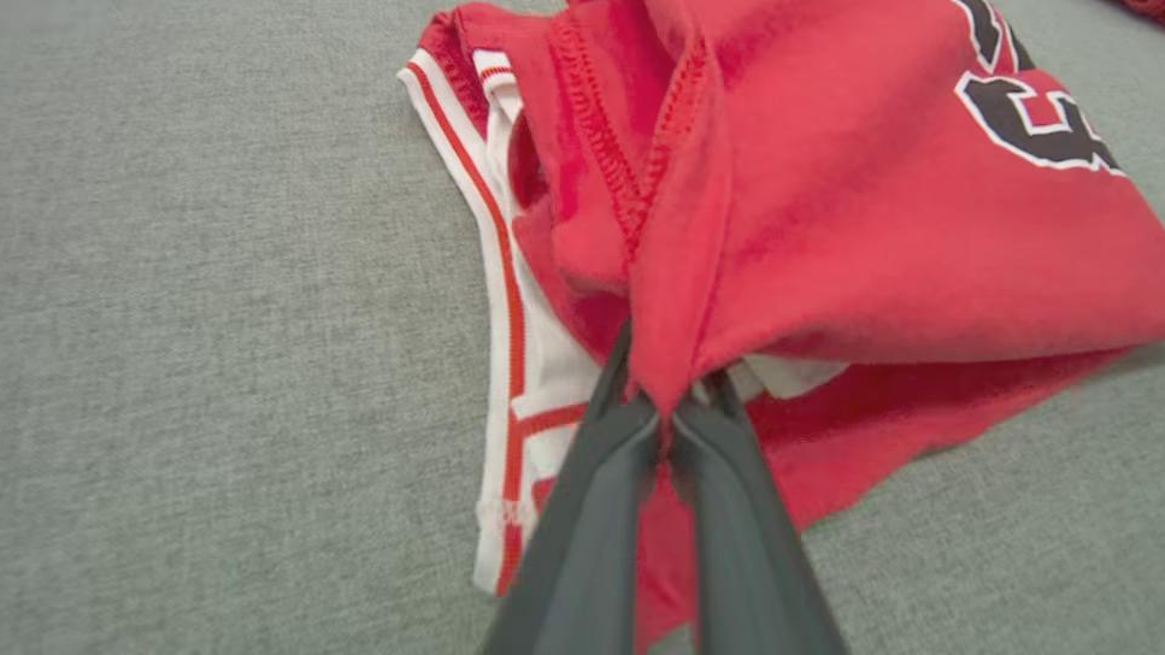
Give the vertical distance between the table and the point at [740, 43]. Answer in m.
about 0.051 meters
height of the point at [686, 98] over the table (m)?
about 0.056 meters
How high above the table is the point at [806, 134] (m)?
about 0.049 meters
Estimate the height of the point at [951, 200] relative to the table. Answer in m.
about 0.036 meters
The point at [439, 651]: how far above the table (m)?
about 0.000 meters
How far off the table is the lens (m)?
about 0.127 meters
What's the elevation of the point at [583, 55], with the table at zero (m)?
about 0.047 meters
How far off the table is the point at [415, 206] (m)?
about 0.000 meters
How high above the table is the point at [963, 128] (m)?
about 0.039 meters
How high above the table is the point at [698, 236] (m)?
about 0.052 meters
